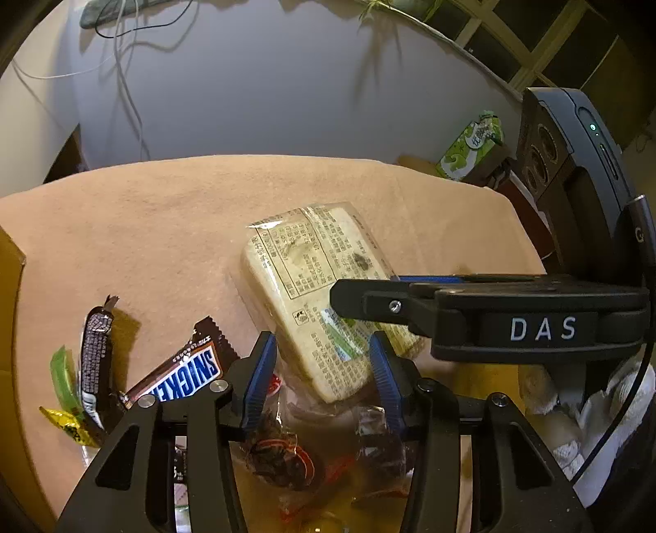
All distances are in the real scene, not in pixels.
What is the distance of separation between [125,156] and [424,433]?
779 millimetres

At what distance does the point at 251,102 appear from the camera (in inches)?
18.48

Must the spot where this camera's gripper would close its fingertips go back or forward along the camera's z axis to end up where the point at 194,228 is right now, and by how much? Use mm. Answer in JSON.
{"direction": "forward", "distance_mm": 26}

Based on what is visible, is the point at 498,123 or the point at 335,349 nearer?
the point at 335,349

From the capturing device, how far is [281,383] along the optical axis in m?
0.130

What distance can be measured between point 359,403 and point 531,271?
0.316m

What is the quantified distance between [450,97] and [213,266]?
0.778 m

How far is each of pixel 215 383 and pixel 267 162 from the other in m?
0.190

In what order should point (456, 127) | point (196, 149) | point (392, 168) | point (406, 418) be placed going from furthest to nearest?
point (456, 127)
point (196, 149)
point (392, 168)
point (406, 418)

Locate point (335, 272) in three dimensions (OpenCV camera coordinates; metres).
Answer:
(0.006, -0.001, 0.130)

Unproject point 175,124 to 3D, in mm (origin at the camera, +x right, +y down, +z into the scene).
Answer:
(-355, -359, 449)

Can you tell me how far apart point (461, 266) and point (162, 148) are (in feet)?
2.274

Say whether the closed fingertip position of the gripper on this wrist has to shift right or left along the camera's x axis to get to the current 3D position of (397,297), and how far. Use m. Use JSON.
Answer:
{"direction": "right", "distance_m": 0.027}

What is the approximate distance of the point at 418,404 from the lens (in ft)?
0.226

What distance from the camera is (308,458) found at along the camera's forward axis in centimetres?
9.4

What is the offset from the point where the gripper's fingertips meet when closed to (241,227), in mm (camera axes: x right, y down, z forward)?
(-58, -67, 39)

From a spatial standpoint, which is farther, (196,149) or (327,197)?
(196,149)

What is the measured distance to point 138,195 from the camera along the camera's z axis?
15.1 cm

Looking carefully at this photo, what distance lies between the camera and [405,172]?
262mm

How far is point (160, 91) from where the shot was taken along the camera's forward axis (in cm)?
35.6

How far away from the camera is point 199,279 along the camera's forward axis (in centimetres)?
14.4

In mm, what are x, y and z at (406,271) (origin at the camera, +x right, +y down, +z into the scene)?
(68, -1, 197)

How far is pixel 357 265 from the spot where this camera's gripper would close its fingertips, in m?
0.045

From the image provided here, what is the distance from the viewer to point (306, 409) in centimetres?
12.9

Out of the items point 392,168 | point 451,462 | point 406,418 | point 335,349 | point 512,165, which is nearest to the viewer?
point 451,462

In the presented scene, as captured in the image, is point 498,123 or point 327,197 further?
point 498,123

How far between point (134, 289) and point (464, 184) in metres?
0.390
